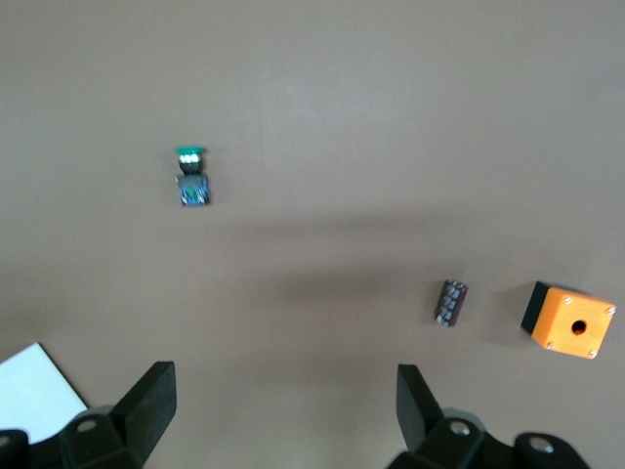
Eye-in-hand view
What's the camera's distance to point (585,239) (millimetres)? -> 533 millimetres
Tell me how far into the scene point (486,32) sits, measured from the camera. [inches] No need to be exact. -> 19 inches
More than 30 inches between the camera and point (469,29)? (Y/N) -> N
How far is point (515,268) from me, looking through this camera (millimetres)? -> 544 millimetres
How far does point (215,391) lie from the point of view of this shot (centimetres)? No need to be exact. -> 60 centimetres
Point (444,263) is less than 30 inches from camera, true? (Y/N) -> Y
